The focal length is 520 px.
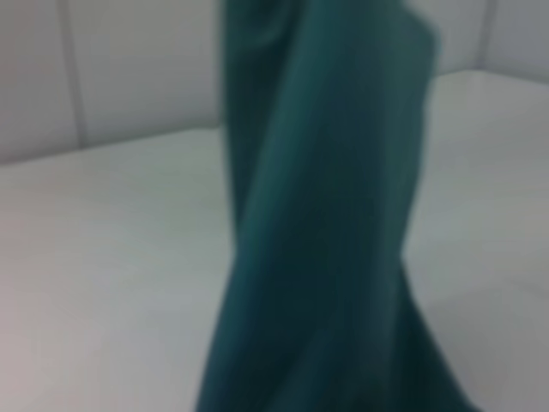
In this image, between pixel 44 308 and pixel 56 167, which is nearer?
pixel 44 308

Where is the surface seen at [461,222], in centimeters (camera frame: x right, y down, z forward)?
(16.4, 1.4, 47.2)

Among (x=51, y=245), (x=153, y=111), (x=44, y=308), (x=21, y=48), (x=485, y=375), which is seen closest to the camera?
(x=485, y=375)

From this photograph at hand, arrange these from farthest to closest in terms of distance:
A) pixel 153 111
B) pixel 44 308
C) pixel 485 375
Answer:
pixel 153 111
pixel 44 308
pixel 485 375

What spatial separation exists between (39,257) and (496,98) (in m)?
0.758

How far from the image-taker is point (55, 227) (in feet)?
1.596

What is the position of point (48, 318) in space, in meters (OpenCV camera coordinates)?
(-0.161, 0.077, 0.364)

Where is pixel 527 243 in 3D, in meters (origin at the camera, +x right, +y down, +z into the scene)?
(0.204, 0.030, 0.433)

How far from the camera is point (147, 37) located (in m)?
0.625

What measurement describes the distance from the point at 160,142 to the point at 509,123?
49.7 cm

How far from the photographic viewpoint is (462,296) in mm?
367

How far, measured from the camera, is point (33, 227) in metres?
0.489

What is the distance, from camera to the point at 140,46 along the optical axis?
0.626 m

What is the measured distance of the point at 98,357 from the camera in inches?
12.68

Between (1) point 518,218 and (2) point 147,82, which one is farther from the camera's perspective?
(2) point 147,82

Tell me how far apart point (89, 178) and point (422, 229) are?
37.3cm

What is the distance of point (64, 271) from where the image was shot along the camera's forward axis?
41.8 cm

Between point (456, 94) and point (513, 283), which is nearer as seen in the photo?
point (513, 283)

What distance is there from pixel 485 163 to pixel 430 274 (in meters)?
0.270

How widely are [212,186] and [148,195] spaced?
68 millimetres

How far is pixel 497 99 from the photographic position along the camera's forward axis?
88.1cm

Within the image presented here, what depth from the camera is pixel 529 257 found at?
41.2 centimetres

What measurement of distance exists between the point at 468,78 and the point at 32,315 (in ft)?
2.875
